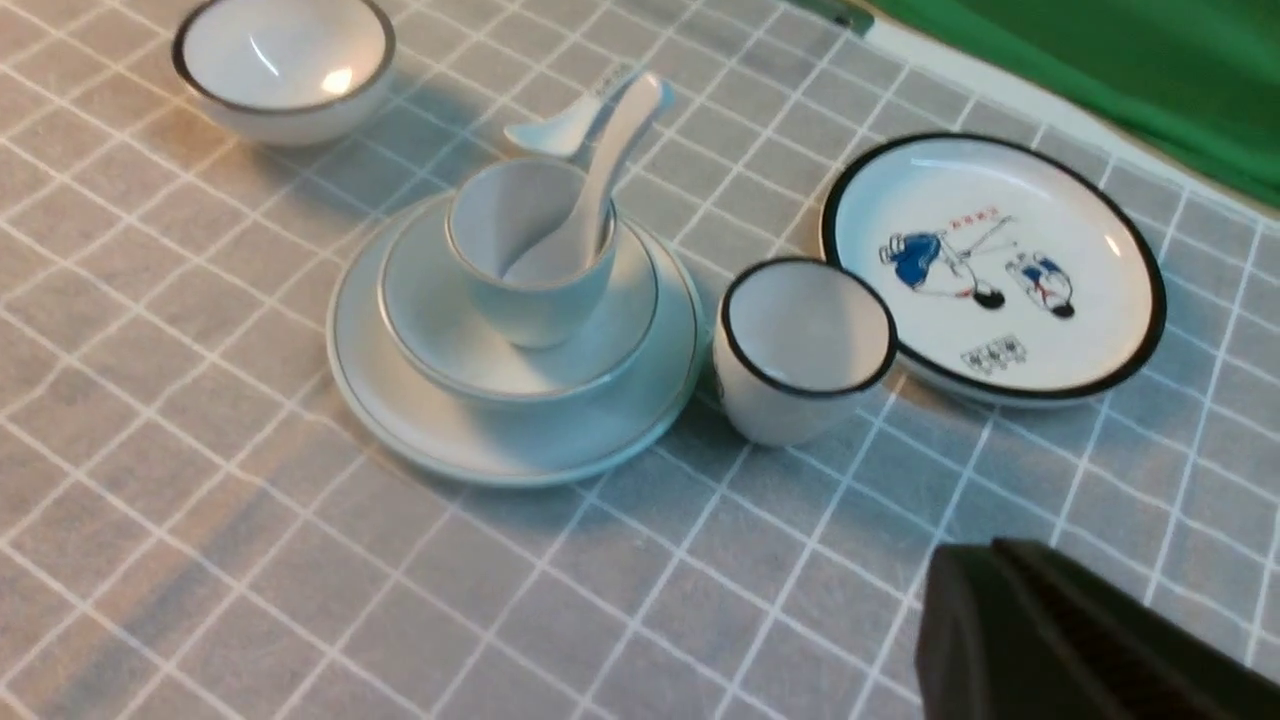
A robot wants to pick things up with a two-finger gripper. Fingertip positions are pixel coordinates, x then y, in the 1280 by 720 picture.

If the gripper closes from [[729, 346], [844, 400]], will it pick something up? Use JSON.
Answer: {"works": false, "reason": "too_narrow"}

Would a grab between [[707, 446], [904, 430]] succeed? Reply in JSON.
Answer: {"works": false, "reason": "slips"}

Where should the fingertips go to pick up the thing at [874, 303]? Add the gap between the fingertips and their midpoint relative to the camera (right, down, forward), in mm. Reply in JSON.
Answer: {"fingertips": [[699, 333], [875, 414]], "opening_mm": 90, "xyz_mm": [60, -2, 423]}

